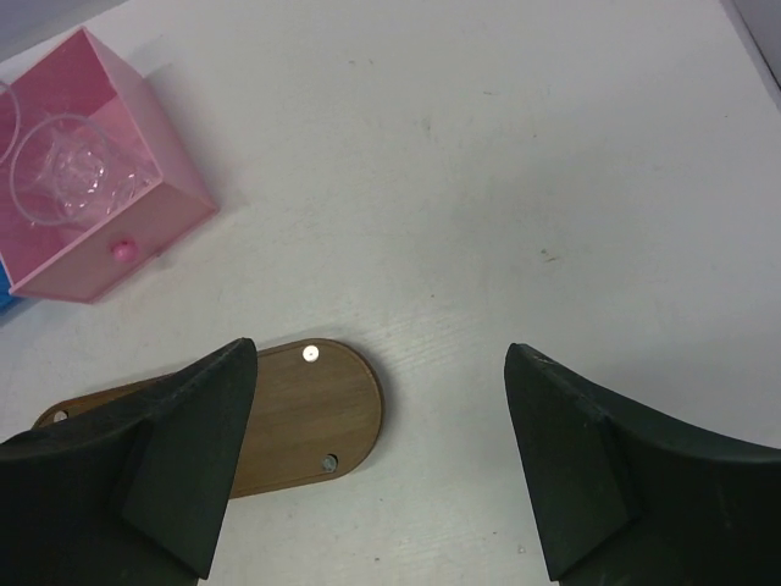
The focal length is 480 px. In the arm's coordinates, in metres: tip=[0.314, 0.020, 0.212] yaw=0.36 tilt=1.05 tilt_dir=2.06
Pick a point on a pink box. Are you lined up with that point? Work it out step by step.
Pink box: pixel (50, 261)
Going straight down, the gripper lands at: (447, 364)
Error right in the image ≈ -0.281 m
Error up in the image ≈ 0.073 m
Image right, in the arm's axes = (cos(yaw), sin(yaw)) = (cos(0.36), sin(0.36)) = (0.936, 0.352)
Image up, in the arm's axes = (-sin(yaw), cos(yaw)) = (-0.352, 0.936)
Move = error right * image right + error up * image up = -0.281 * (0.936, 0.352) + 0.073 * (-0.352, 0.936) = (-0.289, -0.031) m
Goal = tip + move = (0.314, 0.020) + (-0.289, -0.031) = (0.025, -0.011) m
Length of the move = sqrt((-0.289)^2 + (-0.031)^2) = 0.291 m
Lined up (within 0.02 m)? 0.291 >= 0.02, so no
